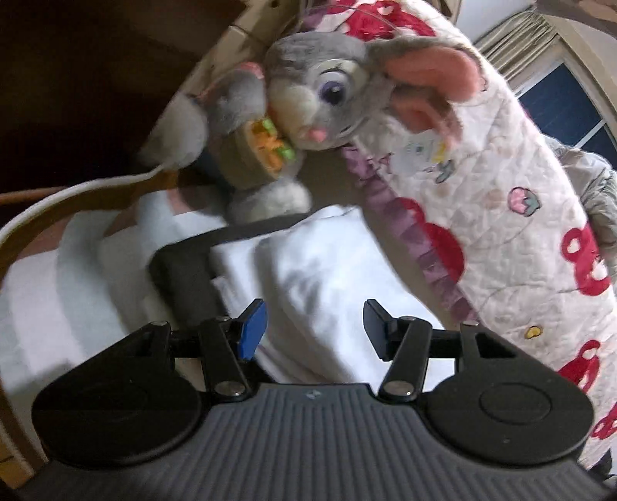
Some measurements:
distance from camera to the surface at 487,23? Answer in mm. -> 1382 mm.
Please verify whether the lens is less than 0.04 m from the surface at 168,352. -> No.
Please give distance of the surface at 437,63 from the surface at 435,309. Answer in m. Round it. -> 0.44 m.
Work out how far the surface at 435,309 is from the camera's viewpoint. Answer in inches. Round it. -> 21 in.
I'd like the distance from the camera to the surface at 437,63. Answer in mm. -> 287 mm.
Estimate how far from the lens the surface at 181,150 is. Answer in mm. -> 264 mm.
